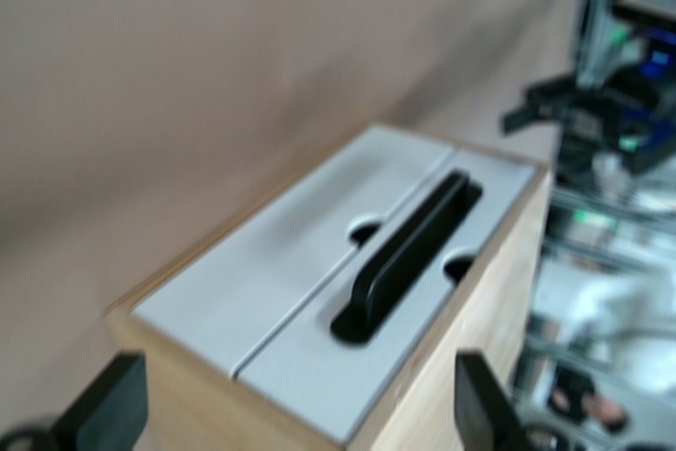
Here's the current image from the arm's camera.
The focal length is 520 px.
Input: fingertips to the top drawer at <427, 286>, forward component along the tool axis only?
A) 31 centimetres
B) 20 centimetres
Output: B
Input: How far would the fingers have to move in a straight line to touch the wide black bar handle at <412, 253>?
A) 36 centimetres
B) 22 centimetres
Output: B
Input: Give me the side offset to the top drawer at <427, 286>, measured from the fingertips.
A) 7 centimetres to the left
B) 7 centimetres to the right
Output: B
